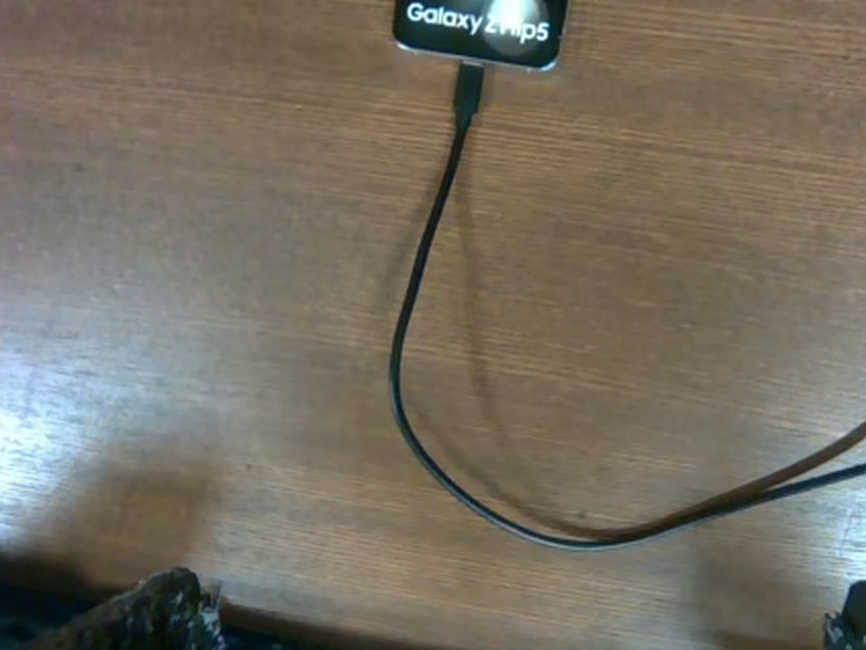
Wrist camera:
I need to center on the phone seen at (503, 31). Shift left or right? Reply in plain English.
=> Compared with the jaws, the phone seen at (503, 31) is off to the left.
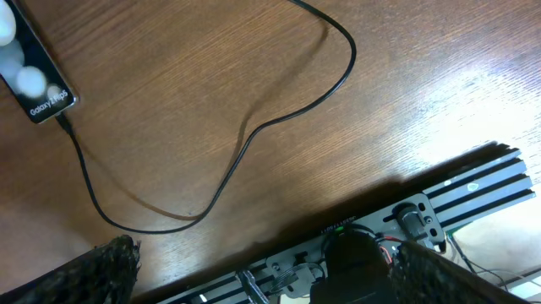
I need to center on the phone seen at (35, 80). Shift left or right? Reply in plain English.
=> Compared with the jaws, the phone seen at (35, 80) is off to the left.
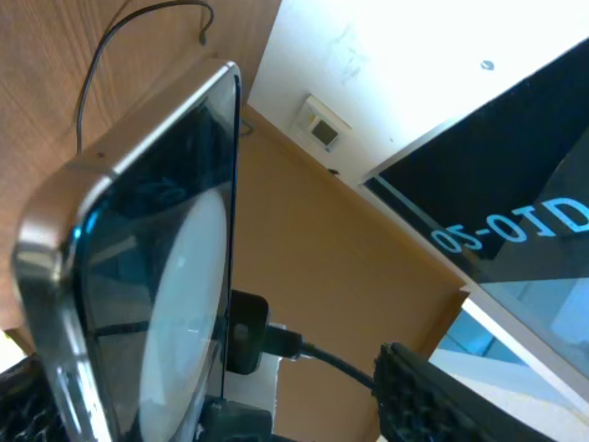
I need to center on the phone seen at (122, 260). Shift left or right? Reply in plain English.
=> Compared with the jaws, the phone seen at (122, 260) is off to the left.
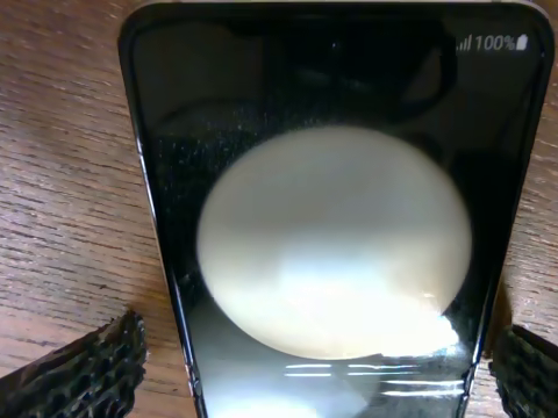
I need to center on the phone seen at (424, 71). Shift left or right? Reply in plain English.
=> Compared with the jaws, the phone seen at (424, 71) is off to the right.
